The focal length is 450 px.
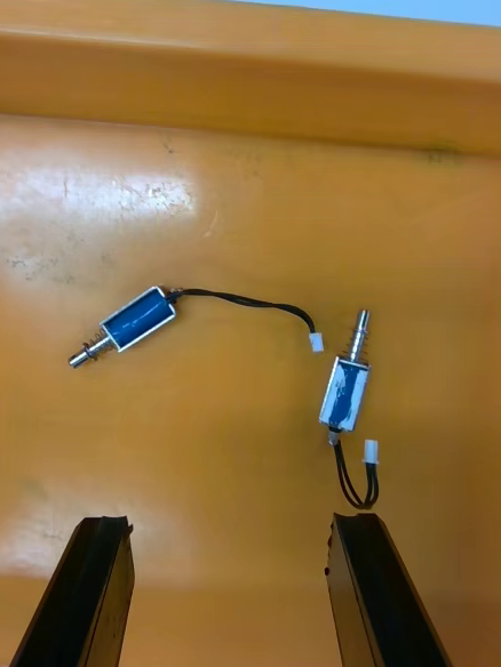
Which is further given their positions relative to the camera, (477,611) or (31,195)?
(477,611)

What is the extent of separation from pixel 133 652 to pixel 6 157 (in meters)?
0.25

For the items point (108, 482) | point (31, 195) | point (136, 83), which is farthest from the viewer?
point (108, 482)

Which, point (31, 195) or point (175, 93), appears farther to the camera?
point (31, 195)

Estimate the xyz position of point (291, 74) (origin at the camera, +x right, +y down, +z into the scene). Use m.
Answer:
(0.013, -0.080, 0.136)

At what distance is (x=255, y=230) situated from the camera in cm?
19.9

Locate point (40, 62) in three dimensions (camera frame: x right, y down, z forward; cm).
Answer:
(-6.7, -8.6, 13.6)

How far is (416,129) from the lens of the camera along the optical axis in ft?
0.57

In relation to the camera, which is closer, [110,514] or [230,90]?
[230,90]

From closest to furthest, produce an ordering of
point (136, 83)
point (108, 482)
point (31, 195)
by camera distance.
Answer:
point (136, 83) < point (31, 195) < point (108, 482)

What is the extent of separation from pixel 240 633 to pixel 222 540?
0.170 feet

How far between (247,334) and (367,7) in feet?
0.49

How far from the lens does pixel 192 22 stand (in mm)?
123

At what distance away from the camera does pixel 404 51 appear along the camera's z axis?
0.421ft

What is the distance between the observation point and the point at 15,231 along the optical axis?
194 millimetres

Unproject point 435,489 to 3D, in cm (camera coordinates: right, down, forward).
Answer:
(8.9, 7.6, 22.3)

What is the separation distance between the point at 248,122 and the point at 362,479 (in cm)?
17.0

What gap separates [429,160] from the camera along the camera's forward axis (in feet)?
0.65

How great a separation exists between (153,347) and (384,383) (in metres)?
0.11

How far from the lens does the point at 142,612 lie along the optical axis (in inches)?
8.91

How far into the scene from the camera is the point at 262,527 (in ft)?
0.73

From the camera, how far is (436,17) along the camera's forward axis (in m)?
0.19

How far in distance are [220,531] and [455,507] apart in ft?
0.38
